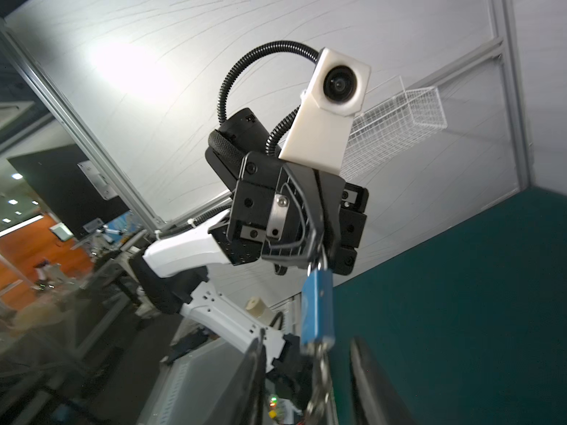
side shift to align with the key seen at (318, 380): 0.004 metres to the right
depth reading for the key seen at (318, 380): 0.084 metres
